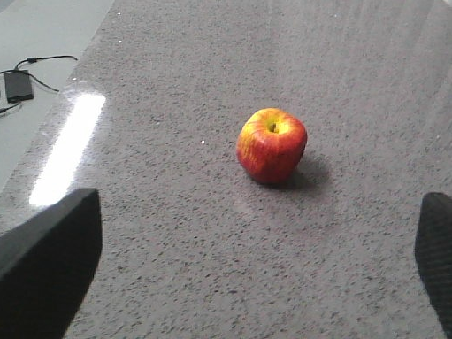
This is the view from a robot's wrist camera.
Looking at the apple at pixel x=271, y=145, how wide is it? No need to be exact.
Answer: 0.07 meters
Depth estimate for the apple at pixel x=271, y=145, please. No need to be exact.
Answer: 0.42 meters
Measure the counter at pixel x=203, y=21 to the apple at pixel x=271, y=145, straight line. No need to be exact.
Answer: 0.40 meters
